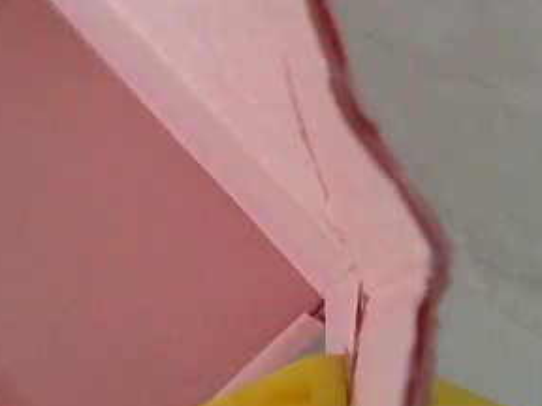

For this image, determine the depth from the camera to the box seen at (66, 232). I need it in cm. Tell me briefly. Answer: Somewhere near 23.3 cm.
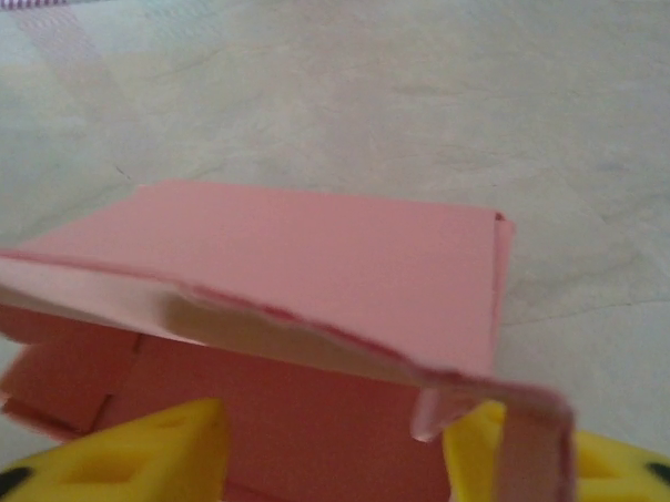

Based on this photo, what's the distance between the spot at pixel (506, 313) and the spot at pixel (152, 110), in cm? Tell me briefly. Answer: Estimated: 26.9 cm.
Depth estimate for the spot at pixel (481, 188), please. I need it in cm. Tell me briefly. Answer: 21.8 cm from the camera.
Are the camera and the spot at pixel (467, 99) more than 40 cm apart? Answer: no
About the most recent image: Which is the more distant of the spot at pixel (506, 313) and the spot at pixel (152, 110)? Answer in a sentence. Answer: The spot at pixel (152, 110) is further.
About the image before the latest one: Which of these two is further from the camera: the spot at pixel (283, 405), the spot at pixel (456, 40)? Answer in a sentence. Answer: The spot at pixel (456, 40) is further.
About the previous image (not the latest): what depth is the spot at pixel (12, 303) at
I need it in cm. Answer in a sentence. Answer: The camera is 23.4 cm from the spot at pixel (12, 303).
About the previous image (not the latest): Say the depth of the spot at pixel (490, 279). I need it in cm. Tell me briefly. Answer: About 22.9 cm from the camera.
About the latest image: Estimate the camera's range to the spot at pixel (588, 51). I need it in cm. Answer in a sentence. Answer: The spot at pixel (588, 51) sits about 27.2 cm away.
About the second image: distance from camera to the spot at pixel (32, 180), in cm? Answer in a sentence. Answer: Its depth is about 27.9 cm.
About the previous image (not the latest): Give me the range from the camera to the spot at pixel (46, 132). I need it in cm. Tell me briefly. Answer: Maybe 23.6 cm.
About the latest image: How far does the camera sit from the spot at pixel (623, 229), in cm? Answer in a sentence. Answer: The depth is 19.2 cm.
